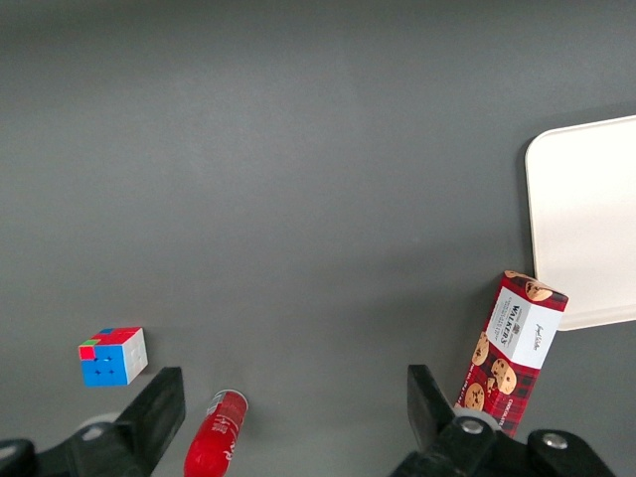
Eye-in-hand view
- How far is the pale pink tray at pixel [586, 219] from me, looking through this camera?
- 0.505 m
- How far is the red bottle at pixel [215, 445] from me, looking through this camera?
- 0.409 m
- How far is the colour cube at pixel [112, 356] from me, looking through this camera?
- 0.460 m
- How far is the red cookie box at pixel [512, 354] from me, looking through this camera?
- 0.452 m
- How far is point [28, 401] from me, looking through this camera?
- 0.538 m
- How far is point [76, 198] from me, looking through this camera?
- 0.494 m
